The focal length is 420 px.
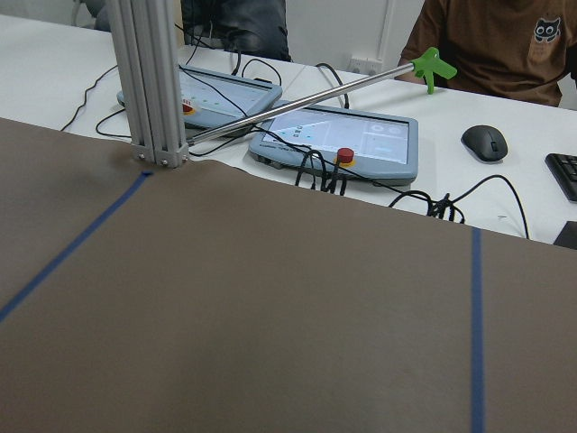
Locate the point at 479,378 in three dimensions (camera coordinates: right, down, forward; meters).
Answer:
(0.154, 0.132, 0.337)

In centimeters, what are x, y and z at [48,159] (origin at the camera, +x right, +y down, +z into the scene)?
(-31.3, -7.2, 53.9)

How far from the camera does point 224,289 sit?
0.392 metres

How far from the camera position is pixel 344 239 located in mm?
455

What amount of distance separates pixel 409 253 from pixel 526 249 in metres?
0.135

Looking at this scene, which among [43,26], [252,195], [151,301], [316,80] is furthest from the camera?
[43,26]

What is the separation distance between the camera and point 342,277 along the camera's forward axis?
16.21 inches

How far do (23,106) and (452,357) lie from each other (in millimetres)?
926

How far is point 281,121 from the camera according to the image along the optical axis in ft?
2.676

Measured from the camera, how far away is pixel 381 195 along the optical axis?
682mm

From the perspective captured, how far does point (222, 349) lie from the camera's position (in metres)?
0.344

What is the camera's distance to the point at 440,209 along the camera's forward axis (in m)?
0.548

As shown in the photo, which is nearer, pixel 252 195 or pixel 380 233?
pixel 380 233

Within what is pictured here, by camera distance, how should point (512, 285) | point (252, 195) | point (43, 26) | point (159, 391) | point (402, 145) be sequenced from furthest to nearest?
point (43, 26) → point (402, 145) → point (252, 195) → point (512, 285) → point (159, 391)

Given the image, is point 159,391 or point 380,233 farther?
point 380,233

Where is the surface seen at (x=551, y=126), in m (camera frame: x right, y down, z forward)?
(0.586, -0.198, 0.931)

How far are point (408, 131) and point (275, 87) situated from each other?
316mm

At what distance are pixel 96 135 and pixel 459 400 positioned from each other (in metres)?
0.746

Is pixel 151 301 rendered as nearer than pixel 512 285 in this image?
Yes

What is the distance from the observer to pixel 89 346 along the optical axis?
33.9 centimetres

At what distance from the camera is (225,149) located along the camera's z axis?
30.17 inches

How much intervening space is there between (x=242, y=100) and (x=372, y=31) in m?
1.592

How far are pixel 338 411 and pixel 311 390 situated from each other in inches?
1.00
